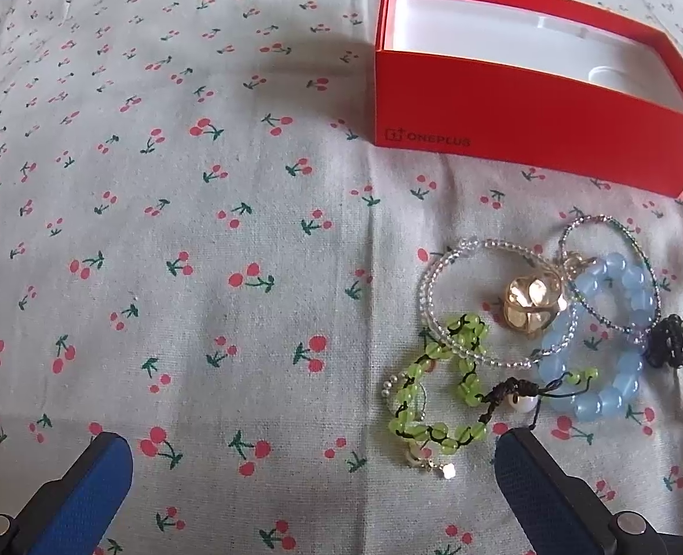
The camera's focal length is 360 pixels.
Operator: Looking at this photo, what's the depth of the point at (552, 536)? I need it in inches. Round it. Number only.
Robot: 3
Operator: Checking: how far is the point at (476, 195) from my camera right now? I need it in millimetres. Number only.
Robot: 191
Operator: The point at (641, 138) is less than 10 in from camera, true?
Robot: Yes
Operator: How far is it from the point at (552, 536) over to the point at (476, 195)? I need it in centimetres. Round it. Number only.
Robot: 15
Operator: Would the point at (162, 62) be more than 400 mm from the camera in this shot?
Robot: No
